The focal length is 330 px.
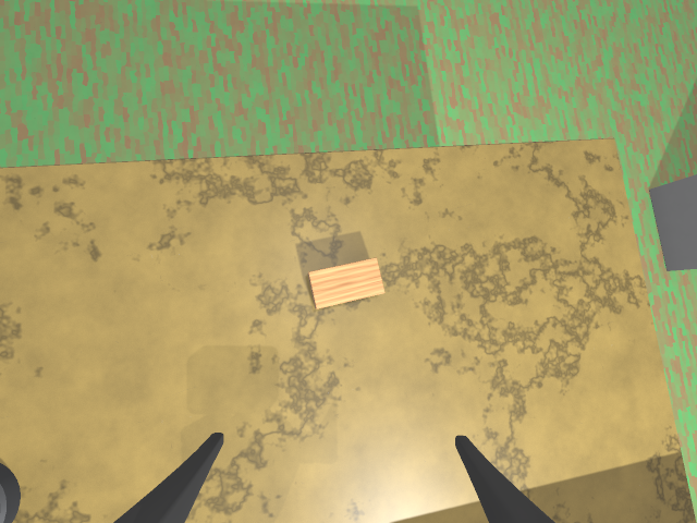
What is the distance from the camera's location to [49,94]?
1121 mm

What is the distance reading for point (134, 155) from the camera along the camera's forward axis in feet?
3.74

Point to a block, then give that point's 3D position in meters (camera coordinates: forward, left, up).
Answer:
(345, 282), at (0.392, 0.003, -0.026)

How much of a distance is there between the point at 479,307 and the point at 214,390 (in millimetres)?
360

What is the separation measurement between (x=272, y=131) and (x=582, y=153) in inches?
40.12

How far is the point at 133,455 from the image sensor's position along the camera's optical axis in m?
0.37

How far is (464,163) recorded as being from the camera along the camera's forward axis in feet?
1.56

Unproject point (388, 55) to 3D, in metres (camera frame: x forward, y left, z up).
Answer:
(1.338, -0.163, 0.848)

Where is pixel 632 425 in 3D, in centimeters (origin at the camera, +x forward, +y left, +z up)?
(46.7, -40.6, -23.5)

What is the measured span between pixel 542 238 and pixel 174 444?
0.56m

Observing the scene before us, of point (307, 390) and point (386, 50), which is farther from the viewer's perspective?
point (386, 50)

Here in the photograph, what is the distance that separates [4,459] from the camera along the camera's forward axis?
35.0 cm

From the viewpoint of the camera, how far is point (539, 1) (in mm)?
1489

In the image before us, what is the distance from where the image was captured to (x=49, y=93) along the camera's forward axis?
1122 millimetres

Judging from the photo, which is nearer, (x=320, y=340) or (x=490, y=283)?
(x=320, y=340)

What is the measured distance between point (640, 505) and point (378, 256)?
505 mm

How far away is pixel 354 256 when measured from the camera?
1.425 feet

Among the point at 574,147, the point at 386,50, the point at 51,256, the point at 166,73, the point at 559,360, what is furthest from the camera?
the point at 386,50
